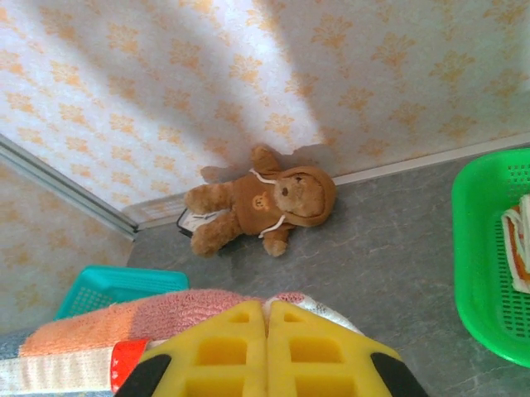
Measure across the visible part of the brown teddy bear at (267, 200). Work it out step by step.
Real size ≈ 28.3 cm
Edges: (193, 250), (317, 168)
Size in pixels = √((317 − 193)² + (250 − 168)²) = 149 px
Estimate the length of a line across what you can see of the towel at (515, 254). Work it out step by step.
Real size ≈ 11.6 cm
Edges: (515, 206), (515, 289)
Size in pixels = 289 − 206 = 83 px
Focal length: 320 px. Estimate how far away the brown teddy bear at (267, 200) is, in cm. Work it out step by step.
Depth = focal length × real size / size in pixels = 320 × 28.3 / 149 = 60.8 cm
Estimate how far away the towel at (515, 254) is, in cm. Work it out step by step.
Depth = focal length × real size / size in pixels = 320 × 11.6 / 83 = 44.7 cm
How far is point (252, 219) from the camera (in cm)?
63.1
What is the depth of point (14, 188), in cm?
71.6
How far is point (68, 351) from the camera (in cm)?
11.8
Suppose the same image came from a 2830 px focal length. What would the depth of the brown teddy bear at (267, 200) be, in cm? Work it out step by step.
Depth = focal length × real size / size in pixels = 2830 × 28.3 / 149 = 537.5 cm
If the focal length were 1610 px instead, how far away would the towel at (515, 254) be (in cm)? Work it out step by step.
Depth = focal length × real size / size in pixels = 1610 × 11.6 / 83 = 225.0 cm
